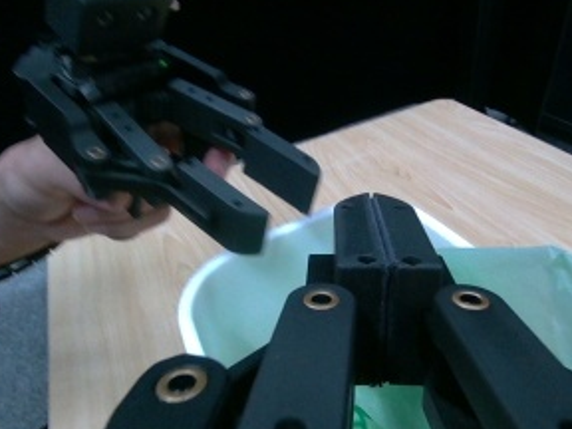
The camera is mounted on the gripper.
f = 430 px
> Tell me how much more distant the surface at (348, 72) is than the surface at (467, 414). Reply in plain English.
113.8 centimetres more distance.
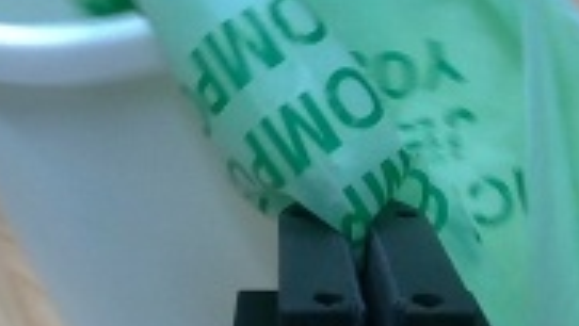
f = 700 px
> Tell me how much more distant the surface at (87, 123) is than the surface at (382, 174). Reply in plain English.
2.9 centimetres more distance.
